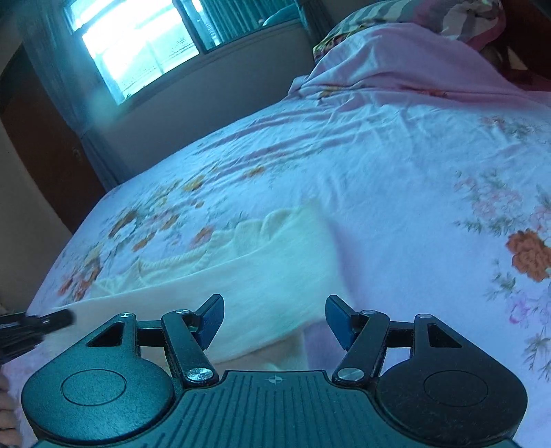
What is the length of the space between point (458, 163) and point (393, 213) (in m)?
0.14

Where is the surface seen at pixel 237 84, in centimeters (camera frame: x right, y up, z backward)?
(-26.9, 107.1, -155.4)

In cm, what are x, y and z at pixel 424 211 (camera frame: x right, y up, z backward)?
(16.4, 3.0, -24.9)

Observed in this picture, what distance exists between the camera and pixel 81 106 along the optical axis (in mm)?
1409

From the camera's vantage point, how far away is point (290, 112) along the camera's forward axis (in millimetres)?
756

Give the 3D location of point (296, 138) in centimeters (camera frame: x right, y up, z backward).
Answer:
(4.7, 22.4, -54.8)

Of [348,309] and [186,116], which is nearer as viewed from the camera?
[348,309]

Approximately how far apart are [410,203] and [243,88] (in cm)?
168.8

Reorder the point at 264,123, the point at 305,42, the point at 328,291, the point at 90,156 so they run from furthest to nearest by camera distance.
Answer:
1. the point at 90,156
2. the point at 305,42
3. the point at 264,123
4. the point at 328,291

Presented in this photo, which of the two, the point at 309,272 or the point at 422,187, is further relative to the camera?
the point at 422,187

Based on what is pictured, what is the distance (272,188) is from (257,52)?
158.9 centimetres

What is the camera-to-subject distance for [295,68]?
1.51 metres

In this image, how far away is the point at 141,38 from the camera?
4.461ft

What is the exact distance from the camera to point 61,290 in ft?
1.76

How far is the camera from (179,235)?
1.425ft

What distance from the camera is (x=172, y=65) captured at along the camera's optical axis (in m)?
1.56

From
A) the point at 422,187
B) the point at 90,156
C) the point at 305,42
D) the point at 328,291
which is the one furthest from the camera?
the point at 90,156

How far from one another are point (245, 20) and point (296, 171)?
2.23 metres

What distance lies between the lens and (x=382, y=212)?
0.28 metres

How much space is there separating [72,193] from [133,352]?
2698 millimetres

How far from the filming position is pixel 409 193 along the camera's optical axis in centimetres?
28.0

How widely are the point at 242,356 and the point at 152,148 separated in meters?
1.98

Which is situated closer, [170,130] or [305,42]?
[305,42]
